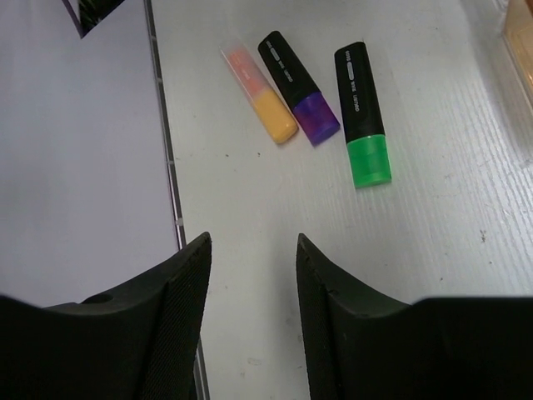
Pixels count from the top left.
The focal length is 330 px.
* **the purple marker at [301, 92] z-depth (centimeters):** 25
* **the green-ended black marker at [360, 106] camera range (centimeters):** 23
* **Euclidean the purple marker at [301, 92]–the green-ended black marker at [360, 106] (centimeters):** 5
